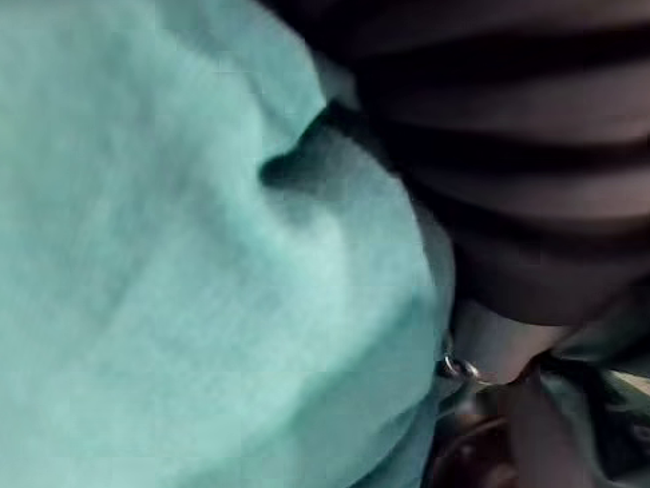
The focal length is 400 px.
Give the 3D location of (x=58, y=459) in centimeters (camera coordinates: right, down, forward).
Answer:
(-3.4, 2.7, 5.0)

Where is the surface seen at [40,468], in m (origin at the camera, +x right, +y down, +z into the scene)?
(-0.035, 0.028, 0.049)

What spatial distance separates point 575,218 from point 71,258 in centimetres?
6.9

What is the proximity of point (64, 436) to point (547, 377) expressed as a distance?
3.82 inches

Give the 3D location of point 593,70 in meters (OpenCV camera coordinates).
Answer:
(0.032, -0.021, 0.050)

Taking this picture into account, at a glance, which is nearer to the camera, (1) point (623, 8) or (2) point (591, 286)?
(1) point (623, 8)

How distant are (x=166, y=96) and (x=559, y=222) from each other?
5.8 centimetres

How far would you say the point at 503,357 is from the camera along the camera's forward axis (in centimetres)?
8.1

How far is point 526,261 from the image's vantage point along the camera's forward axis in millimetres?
66

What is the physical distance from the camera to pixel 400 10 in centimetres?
5.2

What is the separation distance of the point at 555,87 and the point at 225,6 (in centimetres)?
4.3

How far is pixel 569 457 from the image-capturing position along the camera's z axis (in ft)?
0.397

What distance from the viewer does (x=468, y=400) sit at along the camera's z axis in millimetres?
105

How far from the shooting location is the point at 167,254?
5.3 cm

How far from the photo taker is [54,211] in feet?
0.161

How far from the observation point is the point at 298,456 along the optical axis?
0.204 ft

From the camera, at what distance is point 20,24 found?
4.6 centimetres

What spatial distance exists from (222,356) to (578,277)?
0.058 meters
